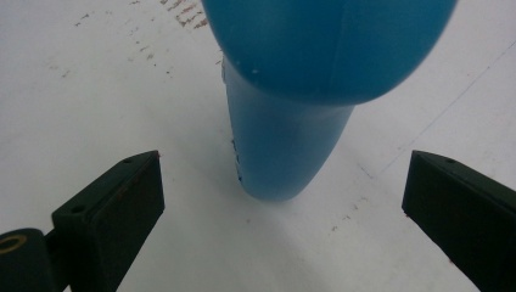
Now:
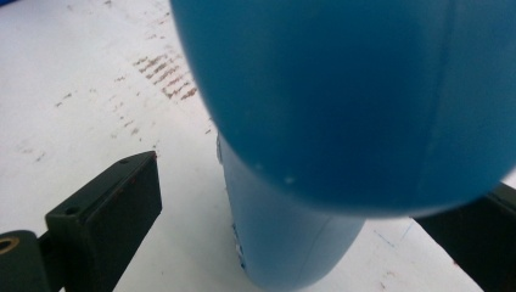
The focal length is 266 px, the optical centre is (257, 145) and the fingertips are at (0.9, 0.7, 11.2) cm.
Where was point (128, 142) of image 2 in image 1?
[144, 67]
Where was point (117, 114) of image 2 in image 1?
[133, 39]
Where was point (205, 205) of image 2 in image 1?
[211, 128]
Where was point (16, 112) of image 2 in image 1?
[39, 28]
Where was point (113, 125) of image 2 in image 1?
[130, 49]
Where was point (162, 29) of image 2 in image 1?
out of view
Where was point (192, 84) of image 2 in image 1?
[204, 13]
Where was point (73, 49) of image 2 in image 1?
out of view
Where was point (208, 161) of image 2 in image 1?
[217, 90]
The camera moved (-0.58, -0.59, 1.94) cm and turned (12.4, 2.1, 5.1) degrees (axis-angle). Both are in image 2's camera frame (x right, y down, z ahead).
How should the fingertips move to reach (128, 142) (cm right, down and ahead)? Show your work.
In image 1: (144, 67)
Lens distortion: small
Without the rotation = (144, 67) rotated by (-12.4, -2.1, -5.1) degrees = (133, 136)
Shift in y = 136 - 142 = -6 px, too small to triangulate
Estimated depth: about 20.0 cm
Right of the camera = (x - centre x) * depth / focal length = (128 - 257) * 20.0 / 266 = -9.7 cm
Down from the camera = (y - centre y) * depth / focal length = (142 - 145) * 20.0 / 266 = -0.2 cm
From the fingertips = (right, down, depth) - fingertips = (-9.7, -0.2, 20.0) - (0.9, 0.7, 11.2) = (-10.6, -0.9, 8.8) cm
Would the fingertips close on that exact spot? no
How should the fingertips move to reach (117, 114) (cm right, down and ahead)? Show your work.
In image 1: (133, 39)
Lens distortion: small
Without the rotation = (133, 39) rotated by (-12.4, -2.1, -5.1) degrees = (122, 111)
Shift in x = 122 - 117 = 5 px, too small to triangulate
Estimated depth: about 21.5 cm
Right of the camera = (x - centre x) * depth / focal length = (117 - 257) * 21.5 / 266 = -11.3 cm
Down from the camera = (y - centre y) * depth / focal length = (114 - 145) * 21.5 / 266 = -2.5 cm
From the fingertips = (right, down, depth) - fingertips = (-11.3, -2.5, 21.5) - (0.9, 0.7, 11.2) = (-12.2, -3.2, 10.3) cm
Would the fingertips close on that exact spot? no
